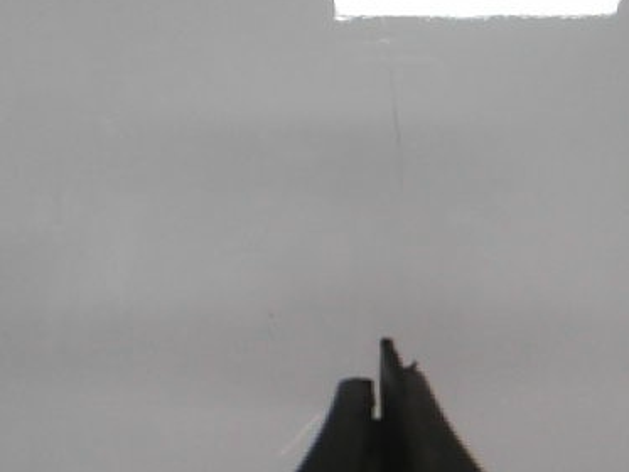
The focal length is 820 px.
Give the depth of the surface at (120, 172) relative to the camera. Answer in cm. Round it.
32 cm

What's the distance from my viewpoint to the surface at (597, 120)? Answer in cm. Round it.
30 cm

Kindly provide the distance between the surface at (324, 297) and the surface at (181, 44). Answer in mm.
110 mm

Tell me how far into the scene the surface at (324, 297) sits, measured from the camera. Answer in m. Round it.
0.32 m

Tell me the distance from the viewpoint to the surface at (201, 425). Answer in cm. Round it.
34 cm

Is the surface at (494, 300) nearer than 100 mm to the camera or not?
no

